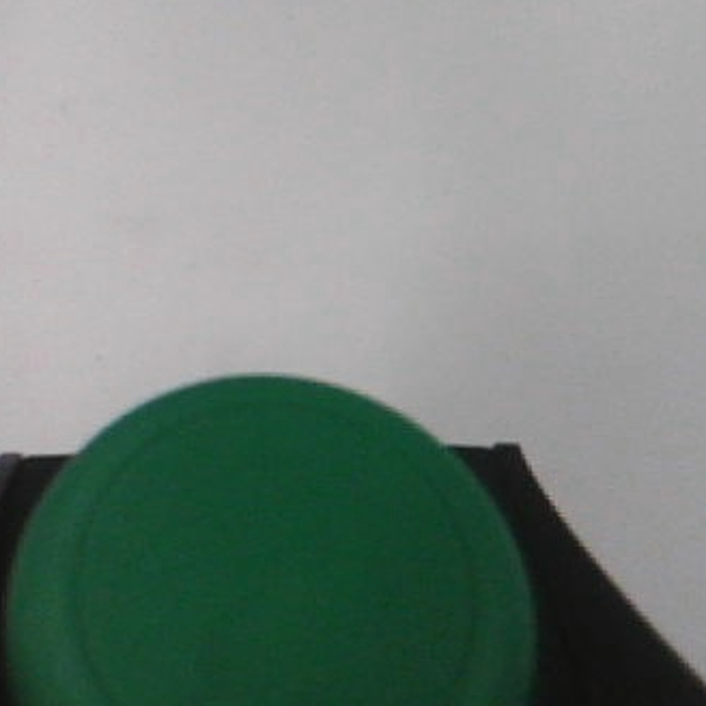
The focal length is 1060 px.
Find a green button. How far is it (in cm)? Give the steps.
Position in the image: (274, 612)
Opposite edges: (9, 596), (530, 596)
Size in pixels = 530 - 9 = 521 px
Physical size: about 3.8 cm
Depth = focal length * physical size / size in pixels = 1060 * 3.8 / 521 = 7.7 cm
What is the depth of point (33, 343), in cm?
17.7
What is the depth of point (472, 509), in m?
0.084
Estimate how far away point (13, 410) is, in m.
0.167
